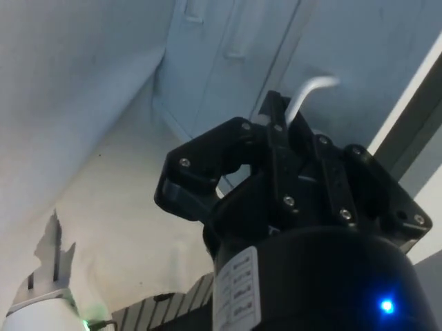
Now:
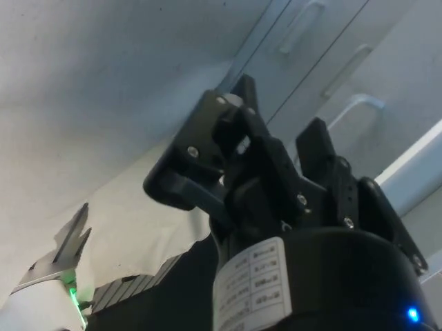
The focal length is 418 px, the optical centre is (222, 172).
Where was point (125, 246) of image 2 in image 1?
[136, 262]
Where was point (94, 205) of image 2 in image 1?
[67, 217]
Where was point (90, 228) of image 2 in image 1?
[74, 243]
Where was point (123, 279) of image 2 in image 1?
[155, 298]
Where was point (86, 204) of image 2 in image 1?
[55, 216]
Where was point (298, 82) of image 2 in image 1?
[216, 50]
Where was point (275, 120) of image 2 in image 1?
[206, 98]
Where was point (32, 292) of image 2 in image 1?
[32, 311]
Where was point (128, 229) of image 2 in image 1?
[129, 243]
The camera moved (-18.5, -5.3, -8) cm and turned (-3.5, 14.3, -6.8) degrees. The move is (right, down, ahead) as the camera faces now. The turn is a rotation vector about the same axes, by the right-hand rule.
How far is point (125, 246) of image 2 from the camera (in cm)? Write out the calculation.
Match in image 1: (136, 262)
Lens distortion: small
Without the rotation = (136, 262) rotated by (3.5, -14.3, 6.8) degrees = (11, 224)
Parallax in x = 11 - 125 = -114 px
Pixels from centre = 11 - 222 = -211 px
Depth = (focal length × move right - pixels from centre × move ahead) / parallax = (418 × (-18.5) - (-211) × (-8)) / (-114) = (-7733 - 1688) / (-114) = -9421 / (-114) = 82.6 cm
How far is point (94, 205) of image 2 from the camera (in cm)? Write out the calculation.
Match in image 1: (67, 217)
Lens distortion: small
Without the rotation = (67, 217) rotated by (3.5, -14.3, 6.8) degrees = (-69, 168)
Parallax in x = -69 - 94 = -163 px
Pixels from centre = -69 - 222 = -291 px
Depth = (focal length × move right - pixels from centre × move ahead) / parallax = (418 × (-18.5) - (-291) × (-8)) / (-163) = (-7733 - 2328) / (-163) = -10061 / (-163) = 61.7 cm
